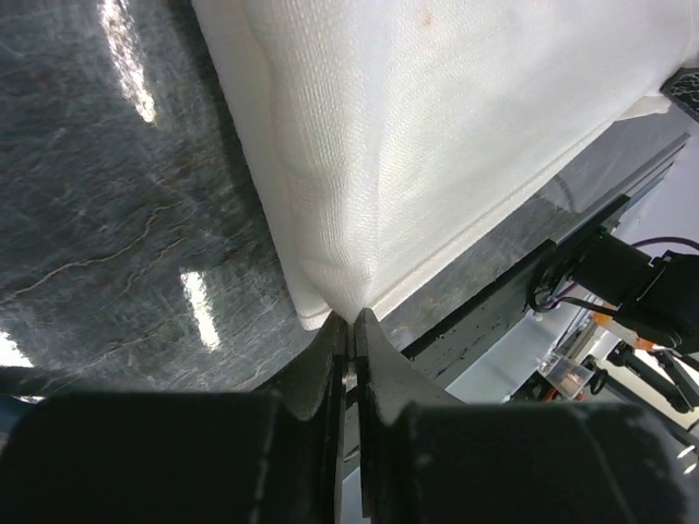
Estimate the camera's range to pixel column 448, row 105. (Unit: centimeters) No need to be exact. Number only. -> 15
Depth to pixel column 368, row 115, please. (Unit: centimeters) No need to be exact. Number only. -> 12
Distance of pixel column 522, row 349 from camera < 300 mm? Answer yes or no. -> No
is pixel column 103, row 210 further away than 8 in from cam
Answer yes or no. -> No
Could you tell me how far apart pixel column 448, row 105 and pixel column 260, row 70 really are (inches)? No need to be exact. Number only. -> 3
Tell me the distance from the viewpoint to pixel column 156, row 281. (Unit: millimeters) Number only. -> 113
